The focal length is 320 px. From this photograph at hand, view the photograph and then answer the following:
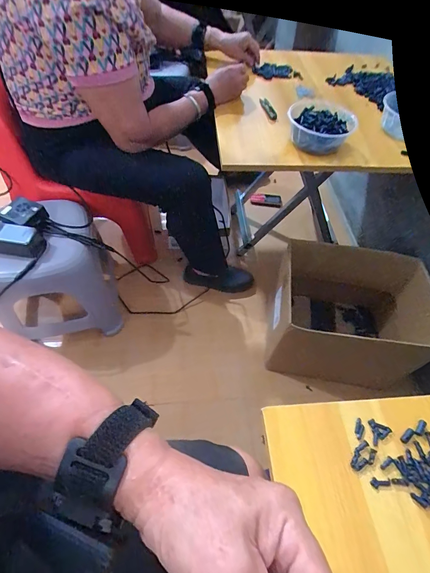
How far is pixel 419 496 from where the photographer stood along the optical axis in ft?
1.091

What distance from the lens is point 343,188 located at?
1.335 m

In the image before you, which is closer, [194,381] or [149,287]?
[194,381]

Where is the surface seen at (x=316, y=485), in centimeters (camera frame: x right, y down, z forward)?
(10.1, 19.8, 32.0)

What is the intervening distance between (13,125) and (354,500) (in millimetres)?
1133

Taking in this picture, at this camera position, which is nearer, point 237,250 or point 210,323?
point 210,323

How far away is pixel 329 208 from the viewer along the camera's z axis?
145.4 cm

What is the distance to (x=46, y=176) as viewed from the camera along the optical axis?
3.361 feet

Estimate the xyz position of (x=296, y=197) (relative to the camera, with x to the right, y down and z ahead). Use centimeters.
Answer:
(25.6, -27.8, 100.4)

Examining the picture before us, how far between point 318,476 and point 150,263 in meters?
0.923

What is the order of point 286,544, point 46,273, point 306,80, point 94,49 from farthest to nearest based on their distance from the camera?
point 306,80
point 46,273
point 94,49
point 286,544

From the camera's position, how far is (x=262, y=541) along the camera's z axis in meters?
0.167

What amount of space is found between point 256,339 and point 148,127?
2.228ft

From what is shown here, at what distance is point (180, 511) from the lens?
17.0cm

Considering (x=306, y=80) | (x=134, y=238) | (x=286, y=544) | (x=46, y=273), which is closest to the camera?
(x=286, y=544)

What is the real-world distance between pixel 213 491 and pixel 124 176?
91.2 centimetres

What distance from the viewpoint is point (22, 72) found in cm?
74.1

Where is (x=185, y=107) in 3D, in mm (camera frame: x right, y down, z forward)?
(-71, -439, 786)

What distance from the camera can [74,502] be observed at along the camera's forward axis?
19.4cm

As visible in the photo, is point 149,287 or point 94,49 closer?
point 94,49

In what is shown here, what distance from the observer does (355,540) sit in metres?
0.308

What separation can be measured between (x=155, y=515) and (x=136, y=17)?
87.4 cm

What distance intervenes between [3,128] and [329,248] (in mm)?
1012
